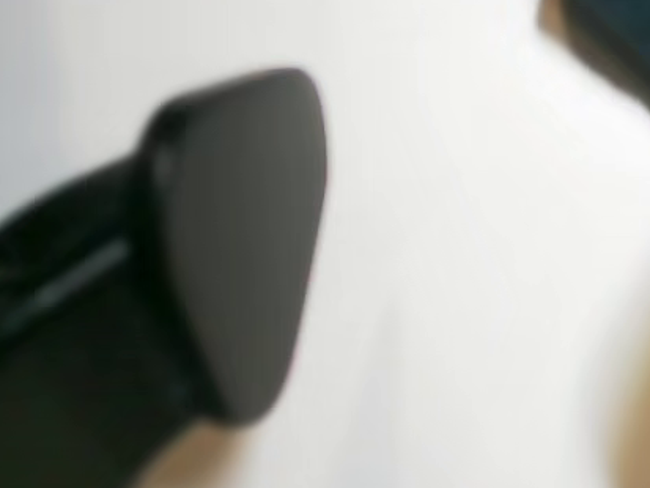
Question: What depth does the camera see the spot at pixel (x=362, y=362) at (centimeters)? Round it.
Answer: Somewhere near 16 cm.

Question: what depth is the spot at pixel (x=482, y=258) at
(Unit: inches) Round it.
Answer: Around 6 in.

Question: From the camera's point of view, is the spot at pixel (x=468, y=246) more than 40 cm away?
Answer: No

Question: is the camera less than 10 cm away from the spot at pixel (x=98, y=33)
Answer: No

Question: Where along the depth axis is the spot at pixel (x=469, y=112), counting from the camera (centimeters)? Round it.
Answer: The depth is 16 cm.

